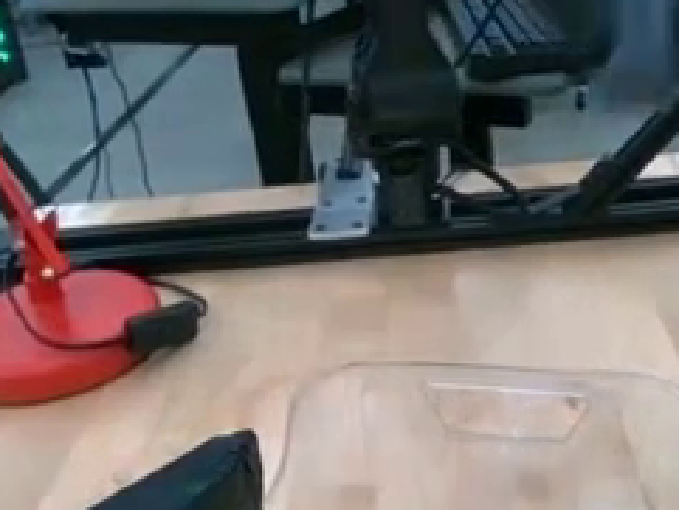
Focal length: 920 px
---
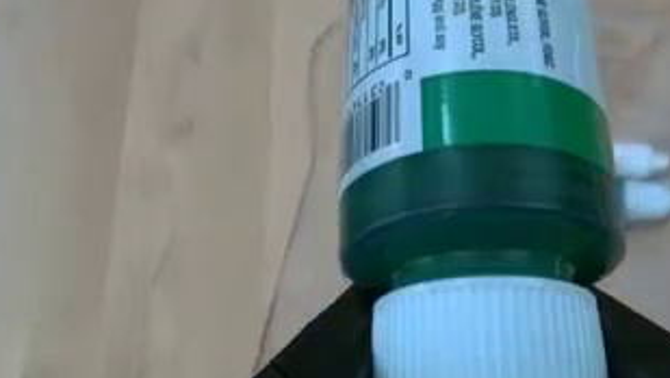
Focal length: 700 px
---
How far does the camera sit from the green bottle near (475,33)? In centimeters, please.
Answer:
8.4cm
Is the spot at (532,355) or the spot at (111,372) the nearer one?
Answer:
the spot at (532,355)
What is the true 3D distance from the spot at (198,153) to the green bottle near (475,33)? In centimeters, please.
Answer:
32.2cm
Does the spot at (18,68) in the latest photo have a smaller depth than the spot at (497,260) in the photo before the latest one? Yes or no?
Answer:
yes
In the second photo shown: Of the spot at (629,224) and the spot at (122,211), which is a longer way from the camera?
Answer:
the spot at (122,211)
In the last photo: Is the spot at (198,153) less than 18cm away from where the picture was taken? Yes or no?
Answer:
no
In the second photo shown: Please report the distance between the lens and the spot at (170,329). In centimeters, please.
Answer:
36.5cm
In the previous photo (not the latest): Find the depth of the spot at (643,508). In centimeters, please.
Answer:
43.5cm
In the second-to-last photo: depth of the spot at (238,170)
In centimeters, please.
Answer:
299.4cm
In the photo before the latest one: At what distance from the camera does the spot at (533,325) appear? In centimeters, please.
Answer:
60.6cm
